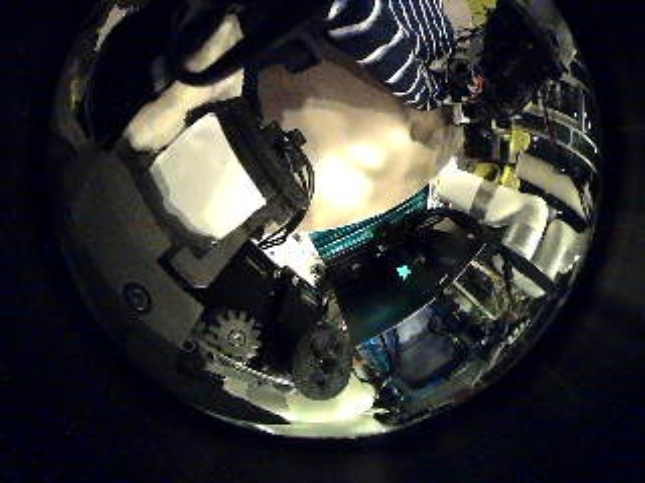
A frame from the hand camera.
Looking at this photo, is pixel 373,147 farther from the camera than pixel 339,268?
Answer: no
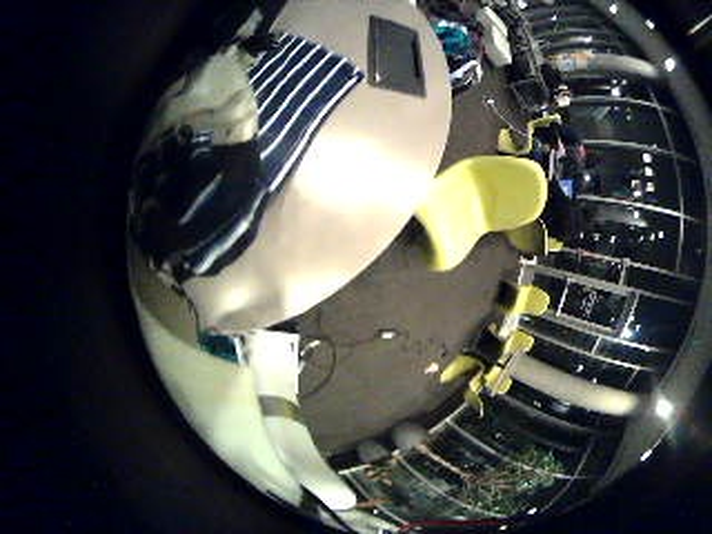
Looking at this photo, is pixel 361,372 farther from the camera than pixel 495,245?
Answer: no
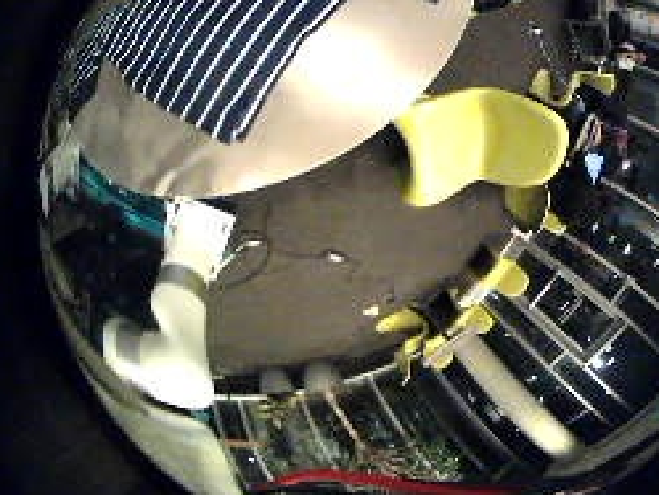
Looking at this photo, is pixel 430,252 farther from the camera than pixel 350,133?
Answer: yes
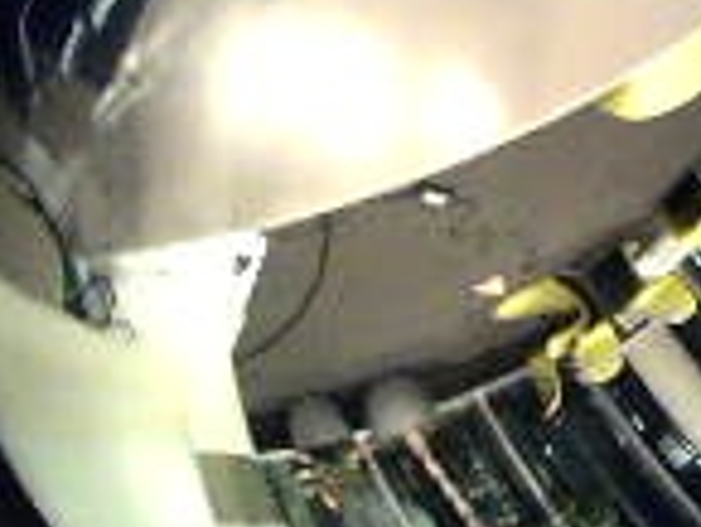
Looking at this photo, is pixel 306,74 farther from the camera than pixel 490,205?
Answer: no
